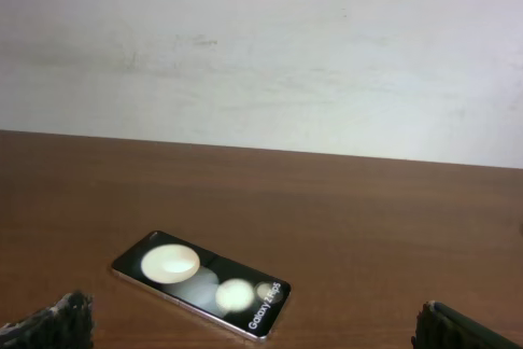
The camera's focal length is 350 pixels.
- Distance between end-effector fingertips and the phone at 225,291? Answer in centimetres. No need to be exact.
- 24 centimeters away.
